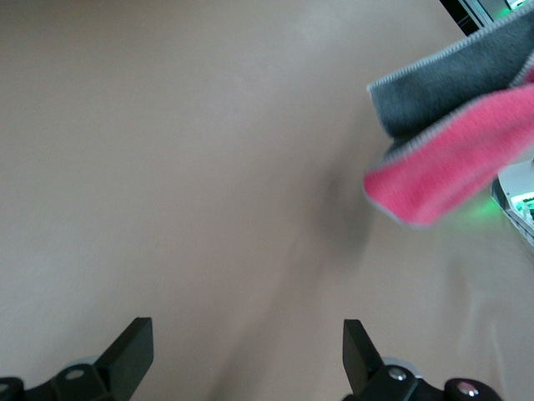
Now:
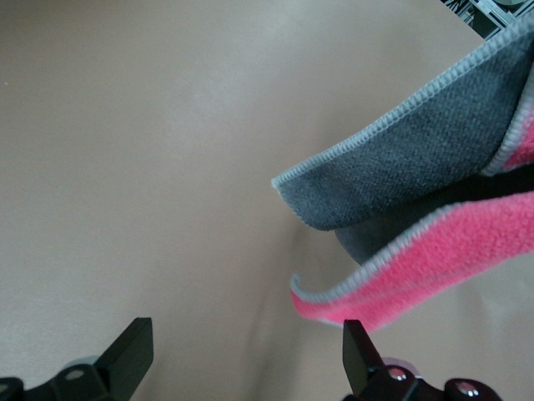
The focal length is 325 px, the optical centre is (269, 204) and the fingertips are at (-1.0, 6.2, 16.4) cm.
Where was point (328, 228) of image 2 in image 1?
[393, 133]
